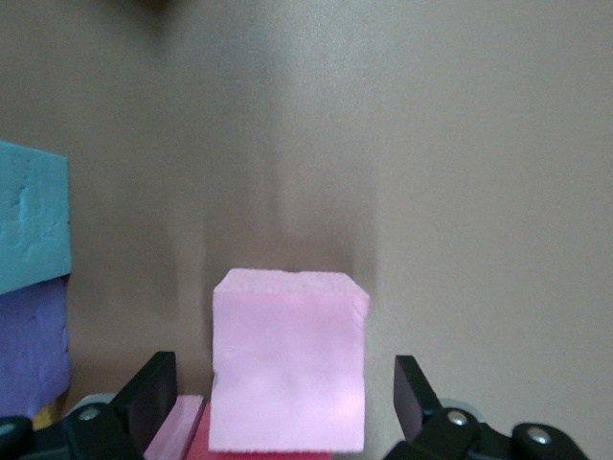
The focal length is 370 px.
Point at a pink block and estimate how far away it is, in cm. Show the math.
Pixel: (287, 374)
Endpoints: (213, 360), (363, 364)
Span in the image = √((363 − 213)² + (364 − 360)²) = 150 px
Real span ≈ 5.5 cm
Distance from the camera = focal length × real span / span in the image = 370 × 5.5 / 150 = 13.6 cm
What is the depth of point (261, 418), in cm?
13.3
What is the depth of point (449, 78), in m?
0.197
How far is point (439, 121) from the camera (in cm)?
19.7
